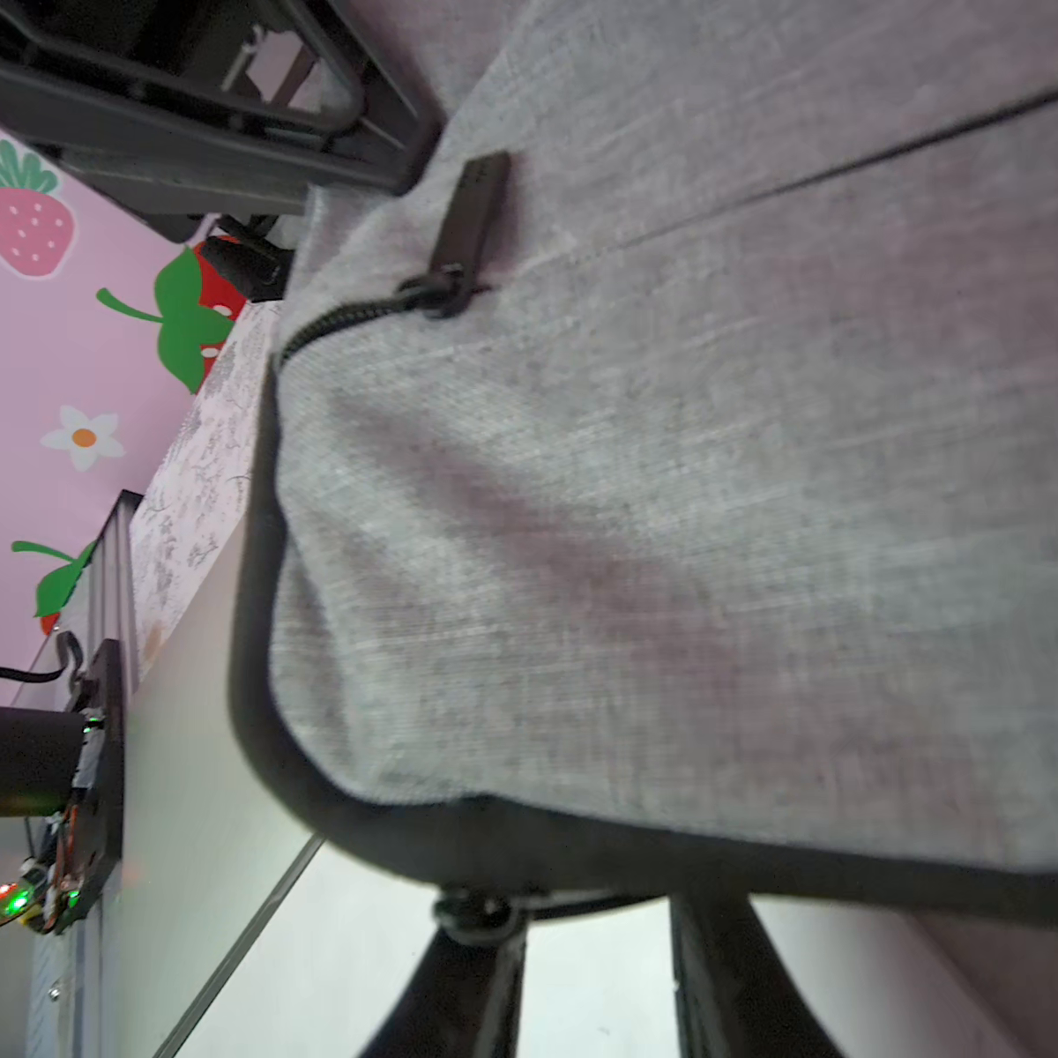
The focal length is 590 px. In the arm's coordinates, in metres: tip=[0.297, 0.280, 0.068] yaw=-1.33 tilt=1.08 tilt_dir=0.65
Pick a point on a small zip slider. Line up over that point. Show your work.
Small zip slider: at (480, 917)
Spot straight below the gripper: (596, 857)
Error right in the image ≈ 0.006 m, ignoring height (the point only appears left of the landing spot because of the viewpoint)
Error up in the image ≈ -0.006 m
Image right, in the arm's axes = (cos(yaw), sin(yaw)) = (cos(-1.33), sin(-1.33)) = (0.238, -0.971)
Image up, in the arm's axes = (-sin(yaw), cos(yaw)) = (0.971, 0.238)
Move = error right × image right + error up × image up = 0.006 × (0.238, -0.971) + (-0.006) × (0.971, 0.238) = (-0.004, -0.007) m
Goal = tip + move = (0.297, 0.280) + (-0.004, -0.007) = (0.293, 0.273) m
Length of the move = √((-0.004)² + (-0.007)²) = 0.008 m
Lined up before the move (within 0.02 m)? 0.008 < 0.02, so yes
